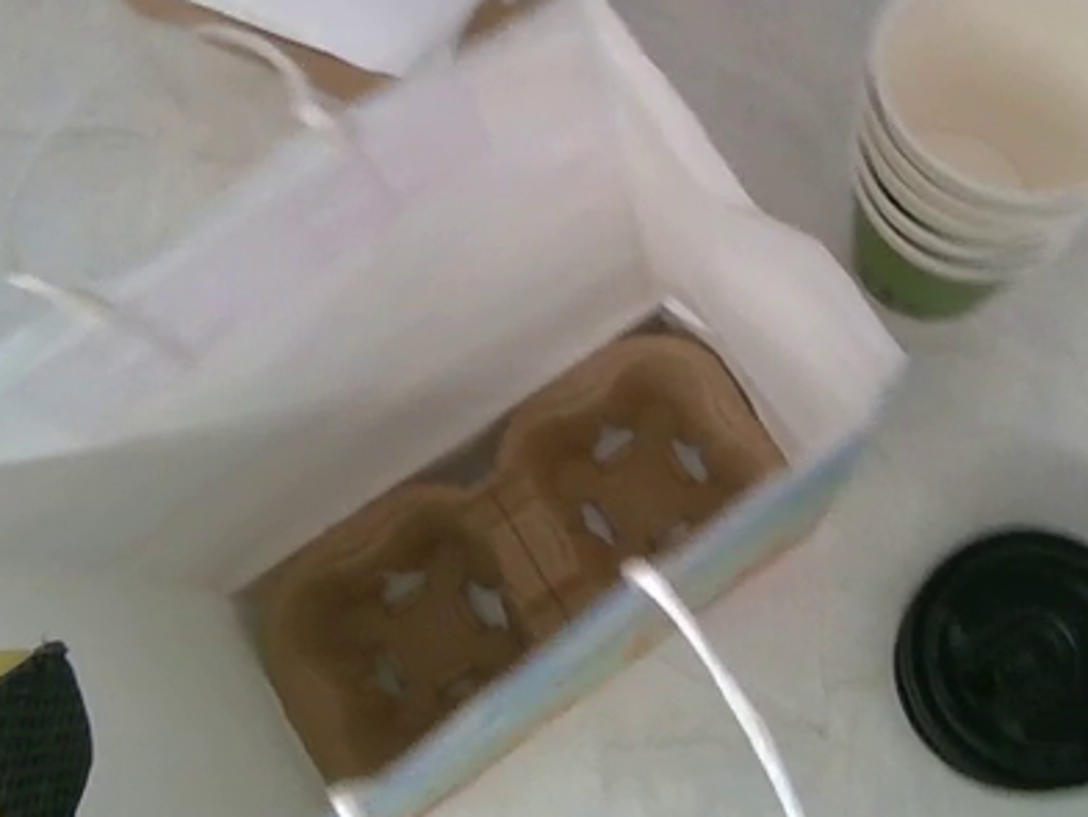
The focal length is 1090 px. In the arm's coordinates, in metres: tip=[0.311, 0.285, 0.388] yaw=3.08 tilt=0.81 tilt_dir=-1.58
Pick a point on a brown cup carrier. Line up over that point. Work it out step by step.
Brown cup carrier: at (516, 552)
Going straight down, the gripper lands at: (668, 695)
Offset right in the picture ≈ -0.057 m
Offset up in the picture ≈ 0.054 m
Picture right, in the arm's axes = (cos(yaw), sin(yaw)) = (cos(3.08), sin(3.08)) = (-0.998, 0.062)
Picture up, in the arm's axes = (-sin(yaw), cos(yaw)) = (-0.062, -0.998)
Move = offset right × picture right + offset up × picture up = -0.057 × (-0.998, 0.062) + 0.054 × (-0.062, -0.998) = (0.054, -0.057) m
New position = tip + move = (0.311, 0.285) + (0.054, -0.057) = (0.365, 0.228) m
Length of the move = √(0.054² + (-0.057)²) = 0.079 m
Lined up before moving (within 0.02 m)? 0.079 ≥ 0.02, so no
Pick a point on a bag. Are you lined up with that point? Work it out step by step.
Bag: at (419, 261)
Going straight down, the gripper lands at: (668, 695)
Offset right in the picture ≈ -0.063 m
Offset up in the picture ≈ 0.114 m
Picture right, in the arm's axes = (cos(yaw), sin(yaw)) = (cos(3.08), sin(3.08)) = (-0.998, 0.062)
Picture up, in the arm's axes = (-sin(yaw), cos(yaw)) = (-0.062, -0.998)
Move = offset right × picture right + offset up × picture up = -0.063 × (-0.998, 0.062) + 0.114 × (-0.062, -0.998) = (0.056, -0.118) m
New position = tip + move = (0.311, 0.285) + (0.056, -0.118) = (0.367, 0.167) m
Length of the move = √(0.056² + (-0.118)²) = 0.131 m
Lined up (within 0.02 m)? 0.131 ≥ 0.02, so no
